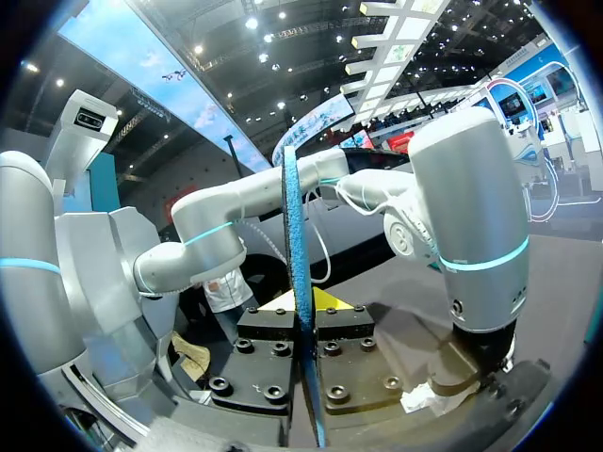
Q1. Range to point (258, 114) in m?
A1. Roughly 5.67 meters

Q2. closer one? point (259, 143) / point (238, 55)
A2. Point (238, 55)

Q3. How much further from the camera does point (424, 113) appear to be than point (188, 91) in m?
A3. Roughly 2.36 meters

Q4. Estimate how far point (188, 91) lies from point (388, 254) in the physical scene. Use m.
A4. Roughly 5.69 meters

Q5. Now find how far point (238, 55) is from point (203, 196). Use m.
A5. Roughly 5.16 meters

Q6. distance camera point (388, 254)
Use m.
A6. Roughly 2.68 meters

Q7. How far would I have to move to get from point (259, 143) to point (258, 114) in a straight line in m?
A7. Roughly 1.06 meters

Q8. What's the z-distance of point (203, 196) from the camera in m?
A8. Roughly 0.38 meters

